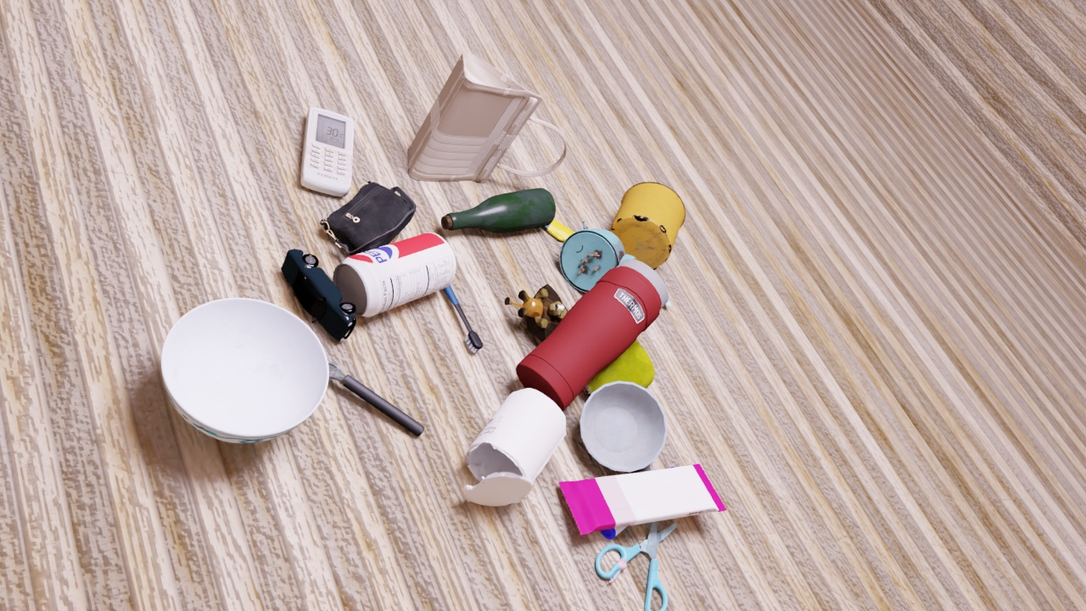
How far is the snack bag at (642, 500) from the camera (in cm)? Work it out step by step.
Edge pixels: (568, 508), (711, 484)
Physical span parallel to the image plane ≈ 16.6 cm
Apparent span = √((711 - 568)² + (508 - 484)²) = 145 px
Focal length ≈ 780 px
Distance from the camera = focal length × physical span / apparent span = 780 × 16.6 / 145 = 89.3 cm
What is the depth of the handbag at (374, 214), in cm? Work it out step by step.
Edge pixels: (337, 245), (403, 191)
Physical span parallel to the image plane ≈ 10.4 cm
Apparent span = √((403 - 337)² + (245 - 191)²) = 85 px
Distance from the camera = focal length × physical span / apparent span = 780 × 10.4 / 85 = 95.4 cm
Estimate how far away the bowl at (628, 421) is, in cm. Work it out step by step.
Edge pixels: (622, 381), (622, 472)
Physical span parallel to the image plane ≈ 10.9 cm
Apparent span = 472 - 381 = 91 px
Distance from the camera = focal length × physical span / apparent span = 780 × 10.9 / 91 = 93.4 cm
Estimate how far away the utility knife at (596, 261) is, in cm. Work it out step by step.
Edge pixels: (550, 222), (592, 286)
Physical span parallel to the image plane ≈ 11.2 cm
Apparent span = √((592 - 550)² + (286 - 222)²) = 77 px
Distance from the camera = focal length × physical span / apparent span = 780 × 11.2 / 77 = 113.5 cm
